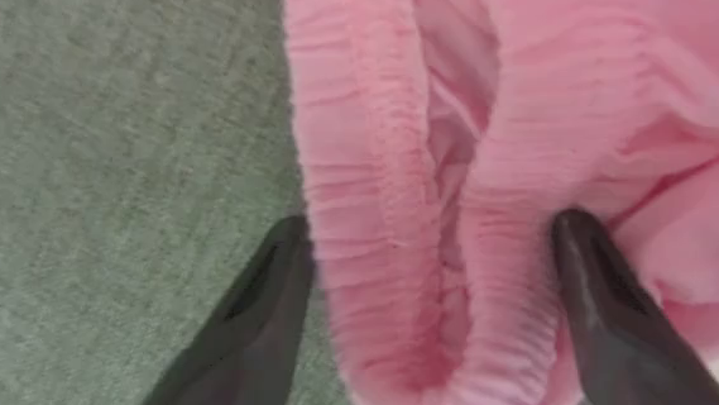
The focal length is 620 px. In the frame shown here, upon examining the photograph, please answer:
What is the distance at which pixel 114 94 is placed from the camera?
0.12 m

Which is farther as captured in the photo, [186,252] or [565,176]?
[186,252]

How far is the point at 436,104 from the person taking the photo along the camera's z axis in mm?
89

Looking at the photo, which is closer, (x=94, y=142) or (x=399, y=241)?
(x=399, y=241)

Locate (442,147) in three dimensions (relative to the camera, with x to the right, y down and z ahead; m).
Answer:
(0.012, -0.008, 0.091)

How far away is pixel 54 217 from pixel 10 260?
0.01 metres

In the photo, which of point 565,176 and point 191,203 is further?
point 191,203

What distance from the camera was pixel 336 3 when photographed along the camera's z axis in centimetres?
8.5

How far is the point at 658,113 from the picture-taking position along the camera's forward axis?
0.08 metres

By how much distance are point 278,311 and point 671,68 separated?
0.06 meters

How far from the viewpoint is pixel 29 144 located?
0.403ft

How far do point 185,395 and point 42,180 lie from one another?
6.9cm

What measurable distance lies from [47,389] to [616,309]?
11.2 cm

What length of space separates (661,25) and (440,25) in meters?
0.03

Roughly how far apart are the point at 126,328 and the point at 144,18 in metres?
0.06

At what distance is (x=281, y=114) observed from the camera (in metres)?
0.11

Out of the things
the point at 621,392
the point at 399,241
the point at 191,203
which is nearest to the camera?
the point at 621,392

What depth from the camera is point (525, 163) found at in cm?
8.6

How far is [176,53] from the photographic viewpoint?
0.360 feet

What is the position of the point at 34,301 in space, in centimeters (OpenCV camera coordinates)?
(-6.1, 1.8, 13.0)

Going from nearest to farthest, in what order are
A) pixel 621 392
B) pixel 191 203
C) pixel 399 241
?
pixel 621 392, pixel 399 241, pixel 191 203

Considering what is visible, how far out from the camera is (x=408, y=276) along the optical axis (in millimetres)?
96

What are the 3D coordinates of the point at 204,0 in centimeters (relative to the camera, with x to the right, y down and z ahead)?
(-2.6, -3.4, 10.6)
